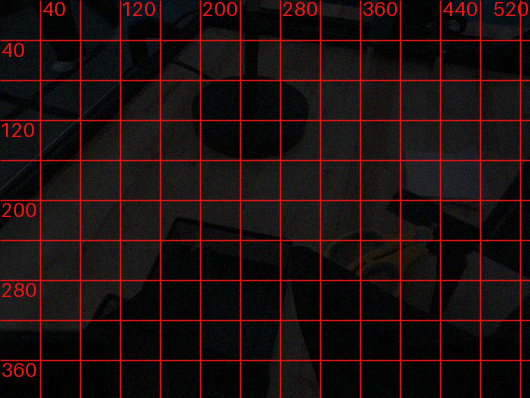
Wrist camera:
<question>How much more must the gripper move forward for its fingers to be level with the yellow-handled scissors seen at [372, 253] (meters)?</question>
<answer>Approximately 0.202 m</answer>
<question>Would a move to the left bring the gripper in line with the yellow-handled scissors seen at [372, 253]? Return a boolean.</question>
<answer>False</answer>
